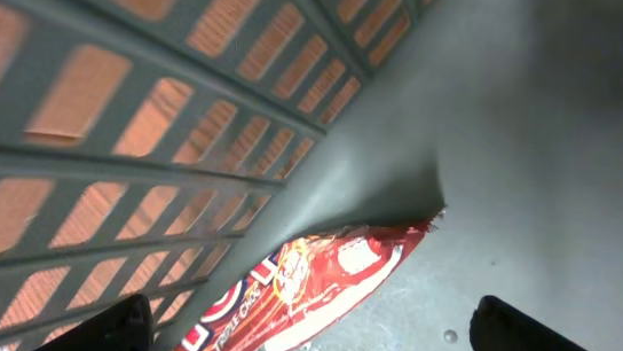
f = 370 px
Find a red snack packet and give the pixel. column 308, row 293
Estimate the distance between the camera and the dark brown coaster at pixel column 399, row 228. I don't see any dark brown coaster in this image.
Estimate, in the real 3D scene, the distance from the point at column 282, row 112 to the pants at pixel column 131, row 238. I can't see the pants here.
